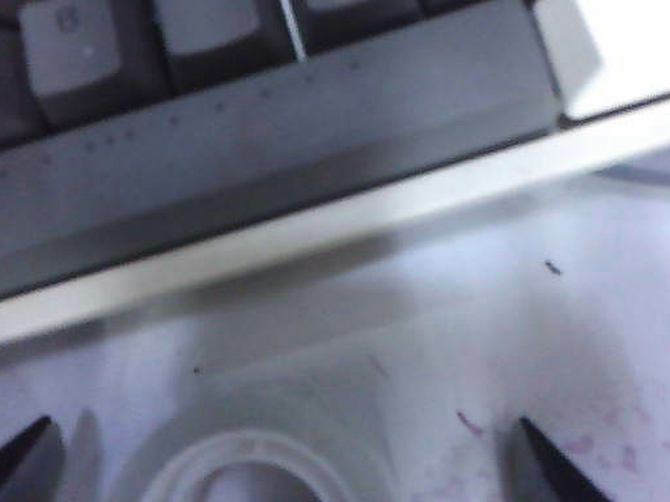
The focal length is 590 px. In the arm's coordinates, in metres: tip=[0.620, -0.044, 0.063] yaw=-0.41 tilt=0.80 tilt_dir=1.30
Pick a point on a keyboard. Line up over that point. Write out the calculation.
Keyboard: pixel (156, 86)
Spot straight below the gripper: (292, 423)
Offset right in the picture ≈ -0.015 m
Offset up in the picture ≈ 0.047 m
Picture right, in the arm's axes = (cos(yaw), sin(yaw)) = (cos(-0.41), sin(-0.41)) = (0.917, -0.399)
Picture up, in the arm's axes = (-sin(yaw), cos(yaw)) = (0.399, 0.917)
Move = offset right × picture right + offset up × picture up = -0.015 × (0.917, -0.399) + 0.047 × (0.399, 0.917) = (0.005, 0.049) m
Goal = tip + move = (0.620, -0.044) + (0.005, 0.049) = (0.625, 0.005) m
Distance to move = √(0.005² + 0.049²) = 0.049 m
Lined up before the move (within 0.02 m)? 0.049 ≥ 0.02, so no
